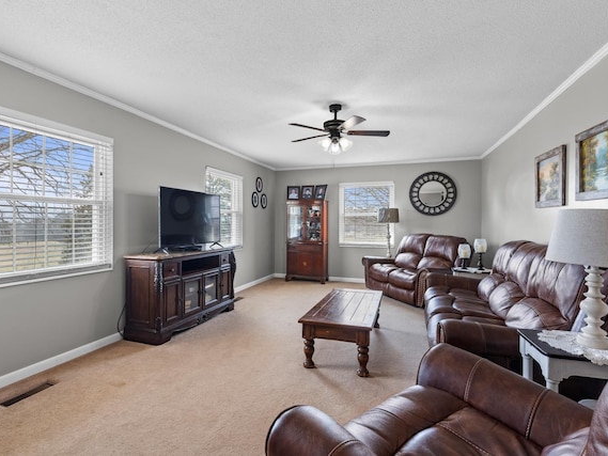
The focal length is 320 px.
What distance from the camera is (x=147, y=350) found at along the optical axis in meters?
3.09

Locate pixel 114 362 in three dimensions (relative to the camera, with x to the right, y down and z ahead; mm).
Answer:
(-1662, 1182, 2829)

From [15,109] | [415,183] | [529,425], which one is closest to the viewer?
[529,425]

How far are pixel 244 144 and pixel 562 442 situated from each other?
477 cm

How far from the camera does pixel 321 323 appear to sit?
2686mm

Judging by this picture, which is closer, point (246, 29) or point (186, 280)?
point (246, 29)

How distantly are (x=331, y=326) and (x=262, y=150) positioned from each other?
11.6 feet

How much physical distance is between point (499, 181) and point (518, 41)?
3.13 metres

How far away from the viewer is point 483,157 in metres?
5.74

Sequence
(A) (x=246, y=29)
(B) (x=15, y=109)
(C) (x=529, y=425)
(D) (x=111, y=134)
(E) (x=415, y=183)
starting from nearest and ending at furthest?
(C) (x=529, y=425) < (A) (x=246, y=29) < (B) (x=15, y=109) < (D) (x=111, y=134) < (E) (x=415, y=183)

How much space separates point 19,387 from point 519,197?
17.4ft

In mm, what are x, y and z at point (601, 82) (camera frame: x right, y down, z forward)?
(2156, -1055, 2357)

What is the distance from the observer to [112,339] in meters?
3.29

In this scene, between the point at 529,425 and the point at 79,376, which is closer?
the point at 529,425

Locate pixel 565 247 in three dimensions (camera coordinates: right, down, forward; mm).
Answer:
(1256, 92, 1557)

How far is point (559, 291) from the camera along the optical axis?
7.19ft

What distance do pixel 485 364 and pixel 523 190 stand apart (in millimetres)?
3293

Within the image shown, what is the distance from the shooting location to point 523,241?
3.35m

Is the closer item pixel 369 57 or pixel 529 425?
pixel 529 425

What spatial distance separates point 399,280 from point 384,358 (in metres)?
2.10

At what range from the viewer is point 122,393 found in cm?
231

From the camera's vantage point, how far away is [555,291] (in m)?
2.24

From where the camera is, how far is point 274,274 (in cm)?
705
